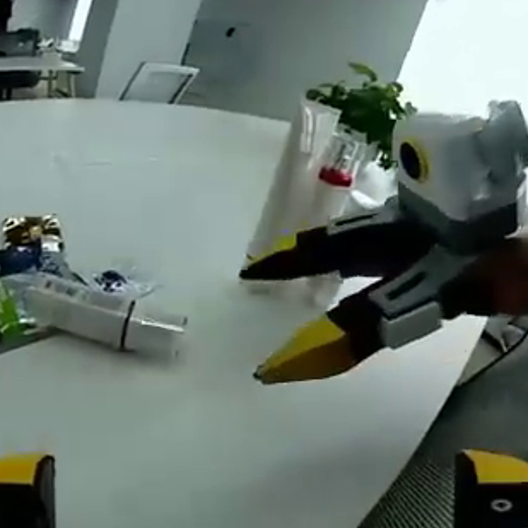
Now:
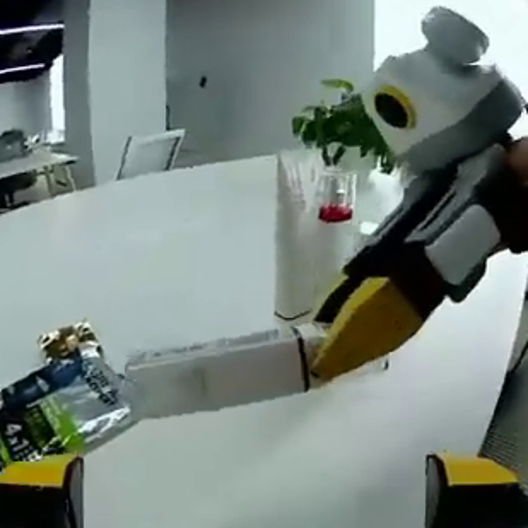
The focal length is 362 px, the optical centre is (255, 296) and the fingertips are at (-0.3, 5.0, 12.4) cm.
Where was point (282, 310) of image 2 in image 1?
[255, 252]
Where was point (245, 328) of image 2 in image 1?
[212, 264]
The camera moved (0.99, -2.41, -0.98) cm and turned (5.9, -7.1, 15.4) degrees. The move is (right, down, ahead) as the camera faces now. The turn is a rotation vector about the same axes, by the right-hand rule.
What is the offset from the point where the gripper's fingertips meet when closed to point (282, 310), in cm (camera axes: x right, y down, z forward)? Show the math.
Match in image 1: (255, 252)
Lens distortion: small
Without the rotation = (255, 252) rotated by (-5.9, 7.1, -15.4) degrees = (293, 285)
Disparity in y = 285 - 310 = -25 px
Pixels from centre = 285 - 296 = -11 px
Depth = (focal length * move down - pixels from centre * move ahead) / disparity = (362 * (-2.41) - (-11) * (-0.98)) / (-25) = (-872.42 - 10.78) / (-25) = -883.2 / (-25) = 35.3 cm
Right of the camera = (x - centre x) * depth / focal length = (282 - 255) * 35.3 / 362 = 2.6 cm
Down from the camera = (y - centre y) * depth / focal length = (310 - 296) * 35.3 / 362 = 1.4 cm
Offset = (right, down, depth) - fingertips = (2.6, 1.4, 35.3) - (-0.3, 5.0, 12.4) = (2.9, -3.6, 22.9) cm
Between the fingers? no
